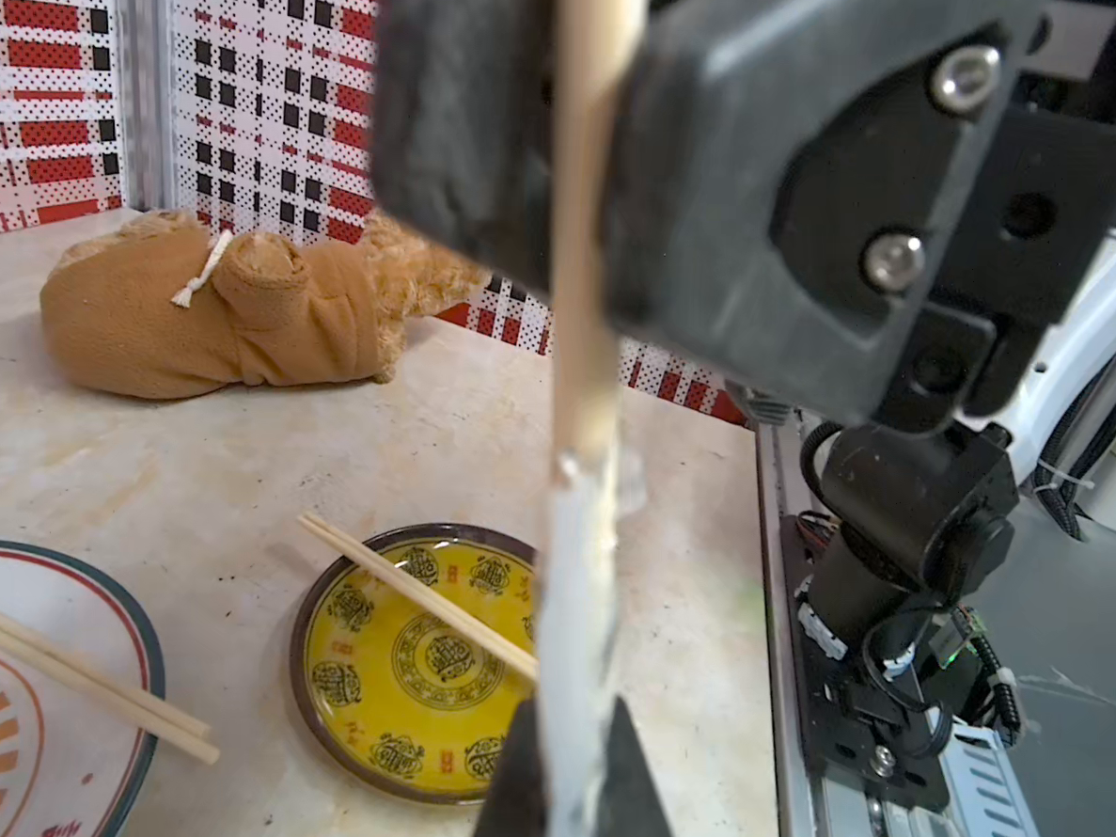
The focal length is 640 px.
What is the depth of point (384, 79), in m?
0.049
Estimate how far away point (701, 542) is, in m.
0.454
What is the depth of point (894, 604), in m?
0.339
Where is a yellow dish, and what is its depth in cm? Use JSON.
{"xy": [397, 723], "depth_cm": 28.1}
